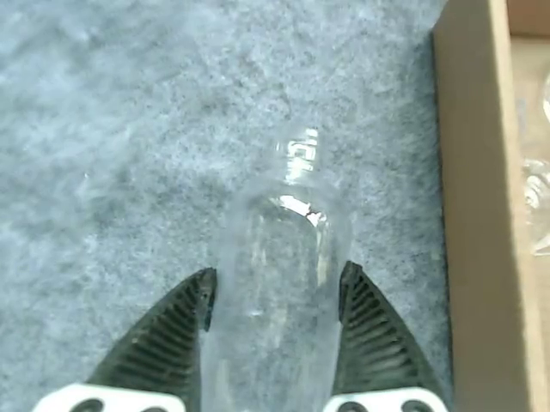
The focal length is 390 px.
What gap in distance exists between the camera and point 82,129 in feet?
0.47

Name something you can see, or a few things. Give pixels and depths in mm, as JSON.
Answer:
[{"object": "cardboard box", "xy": [468, 215], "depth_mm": 133}, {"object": "uncapped bottle", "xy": [284, 245], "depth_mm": 139}]

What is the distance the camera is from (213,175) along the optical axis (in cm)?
14.6

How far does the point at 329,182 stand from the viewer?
5.90 inches

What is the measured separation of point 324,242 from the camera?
0.14m

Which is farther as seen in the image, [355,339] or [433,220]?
[433,220]

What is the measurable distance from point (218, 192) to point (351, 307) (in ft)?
0.22

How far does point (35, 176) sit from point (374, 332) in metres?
0.13

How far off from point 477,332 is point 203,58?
0.456 ft

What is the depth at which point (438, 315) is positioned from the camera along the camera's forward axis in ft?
0.49

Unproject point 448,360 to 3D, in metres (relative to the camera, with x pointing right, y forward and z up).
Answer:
(0.061, 0.147, -0.058)

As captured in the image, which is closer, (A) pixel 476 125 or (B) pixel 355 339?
(B) pixel 355 339

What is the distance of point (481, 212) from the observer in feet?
0.41

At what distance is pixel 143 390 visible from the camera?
7.8 cm

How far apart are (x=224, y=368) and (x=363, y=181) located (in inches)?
3.37

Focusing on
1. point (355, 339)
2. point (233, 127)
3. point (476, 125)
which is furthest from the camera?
point (233, 127)

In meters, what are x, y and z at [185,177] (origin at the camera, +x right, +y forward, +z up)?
(-0.037, 0.145, 0.011)

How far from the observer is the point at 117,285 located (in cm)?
13.9
